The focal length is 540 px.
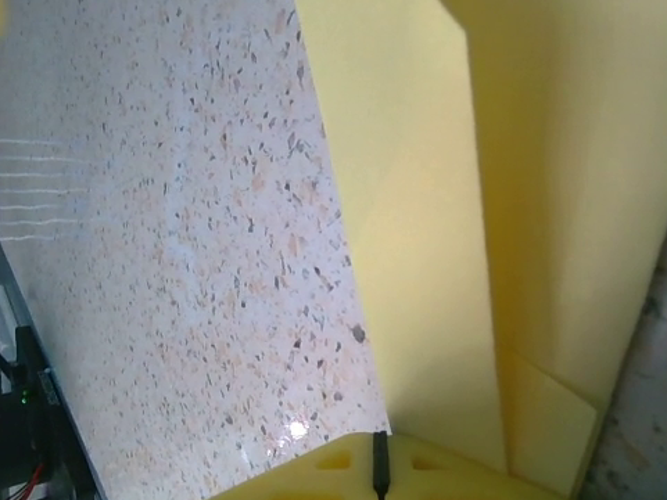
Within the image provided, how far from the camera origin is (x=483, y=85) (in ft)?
0.21

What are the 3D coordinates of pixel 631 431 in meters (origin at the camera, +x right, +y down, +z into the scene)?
(0.036, 0.022, 0.062)

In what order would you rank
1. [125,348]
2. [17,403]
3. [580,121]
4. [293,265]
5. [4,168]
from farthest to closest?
[4,168], [17,403], [125,348], [293,265], [580,121]

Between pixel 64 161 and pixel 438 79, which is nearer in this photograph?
pixel 438 79

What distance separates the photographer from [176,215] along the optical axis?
0.18 metres

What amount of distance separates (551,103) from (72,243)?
29.5cm

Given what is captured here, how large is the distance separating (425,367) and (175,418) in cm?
14.0

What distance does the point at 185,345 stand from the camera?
0.18 metres

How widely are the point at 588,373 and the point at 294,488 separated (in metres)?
0.04

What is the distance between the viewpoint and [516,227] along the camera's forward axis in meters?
0.07

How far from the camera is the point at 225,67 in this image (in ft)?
0.46

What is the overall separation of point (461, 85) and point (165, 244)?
0.14m

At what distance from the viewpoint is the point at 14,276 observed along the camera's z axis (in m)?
0.52

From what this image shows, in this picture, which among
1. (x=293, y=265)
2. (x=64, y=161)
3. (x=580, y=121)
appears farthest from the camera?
(x=64, y=161)

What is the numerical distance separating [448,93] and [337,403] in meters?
0.07

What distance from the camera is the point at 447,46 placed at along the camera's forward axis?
0.211 feet

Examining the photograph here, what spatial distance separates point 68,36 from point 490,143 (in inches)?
10.53

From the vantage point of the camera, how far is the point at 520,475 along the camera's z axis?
71 mm

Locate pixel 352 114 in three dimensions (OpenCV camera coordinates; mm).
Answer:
(3, -20, 81)

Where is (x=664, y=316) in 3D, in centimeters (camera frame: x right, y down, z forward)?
(3.8, 0.8, 5.8)

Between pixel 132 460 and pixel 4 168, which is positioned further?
pixel 4 168

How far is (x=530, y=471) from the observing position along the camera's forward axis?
0.230ft
